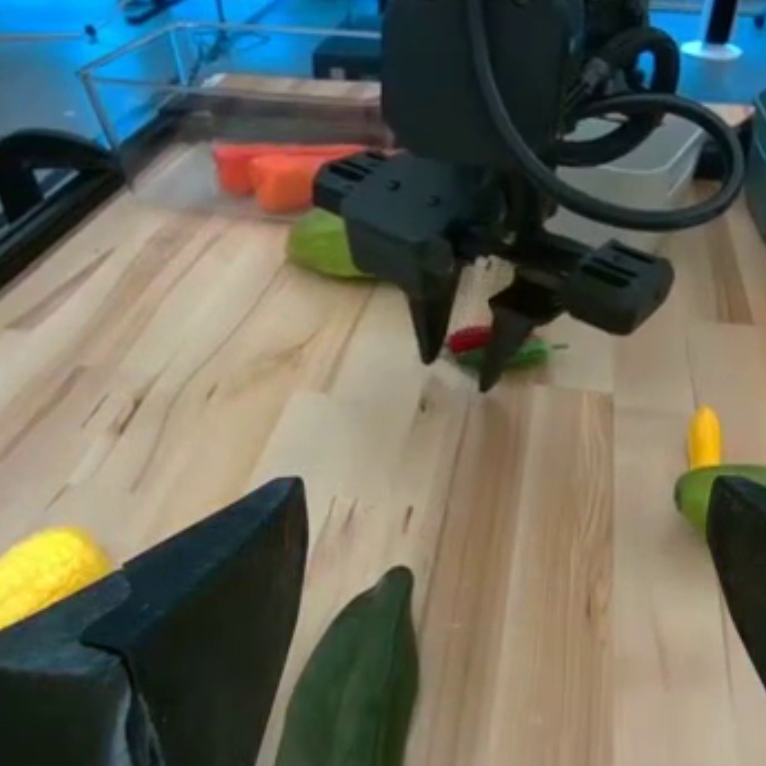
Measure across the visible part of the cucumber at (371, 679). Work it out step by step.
True span ≈ 4.2 cm
Endpoints: (305, 667), (417, 688)
Span in the image = sqrt((417 - 305)^2 + (688 - 667)^2) = 114 px
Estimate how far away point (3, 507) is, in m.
0.336
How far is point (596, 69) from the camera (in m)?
0.268
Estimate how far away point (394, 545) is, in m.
0.320
